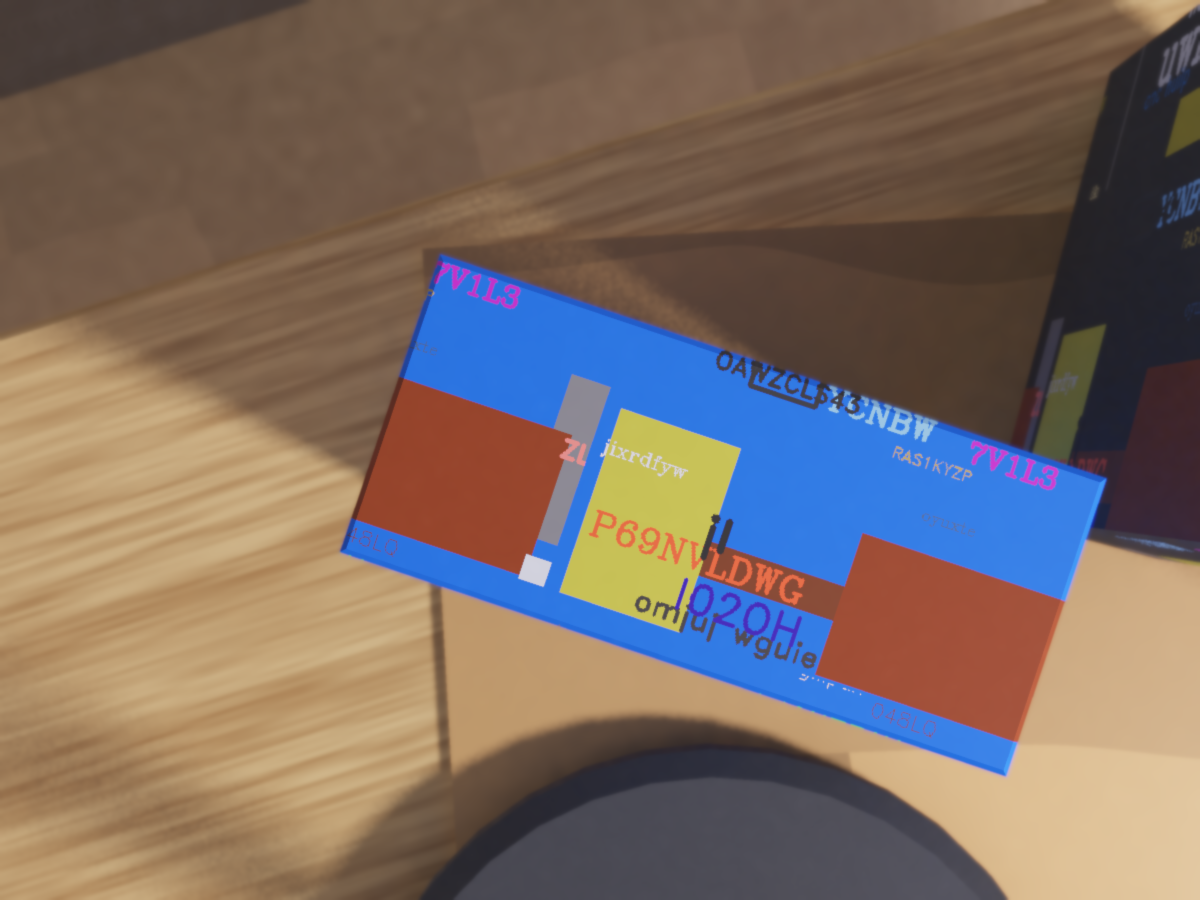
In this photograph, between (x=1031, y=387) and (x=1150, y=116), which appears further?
(x=1031, y=387)

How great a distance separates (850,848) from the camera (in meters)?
0.385

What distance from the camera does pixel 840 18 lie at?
1267 mm

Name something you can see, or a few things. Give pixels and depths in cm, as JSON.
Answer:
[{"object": "box", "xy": [723, 515], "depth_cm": 24.1}]

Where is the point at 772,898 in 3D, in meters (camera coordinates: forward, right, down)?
(0.385, 0.035, 0.092)

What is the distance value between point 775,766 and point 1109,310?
4.52 inches

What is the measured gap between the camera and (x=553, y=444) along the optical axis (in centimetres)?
24.1

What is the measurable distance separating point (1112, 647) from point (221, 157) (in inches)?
38.07

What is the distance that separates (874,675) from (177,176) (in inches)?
43.10

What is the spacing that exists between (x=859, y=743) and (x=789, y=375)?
7.07 inches

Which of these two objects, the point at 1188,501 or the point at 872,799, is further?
the point at 872,799

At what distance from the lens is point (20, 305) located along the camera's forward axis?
1.266 m

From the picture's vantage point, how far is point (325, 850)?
0.406 meters

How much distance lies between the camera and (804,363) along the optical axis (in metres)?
0.404

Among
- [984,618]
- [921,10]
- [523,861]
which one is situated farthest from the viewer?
[921,10]

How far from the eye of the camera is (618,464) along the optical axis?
24.1 centimetres

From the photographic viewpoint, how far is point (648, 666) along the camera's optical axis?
40.3 cm

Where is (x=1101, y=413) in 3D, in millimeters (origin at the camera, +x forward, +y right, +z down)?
(334, 89, -6)
